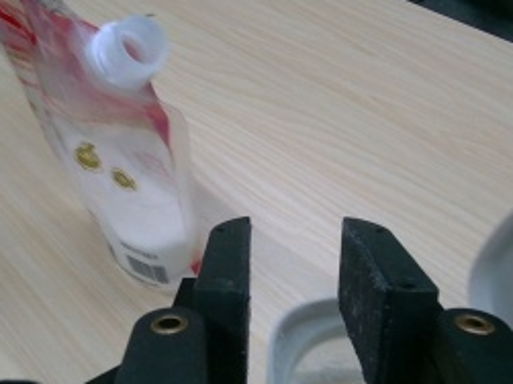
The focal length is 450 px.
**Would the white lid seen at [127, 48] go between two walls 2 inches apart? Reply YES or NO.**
YES

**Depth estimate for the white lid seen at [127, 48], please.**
about 5.5 inches

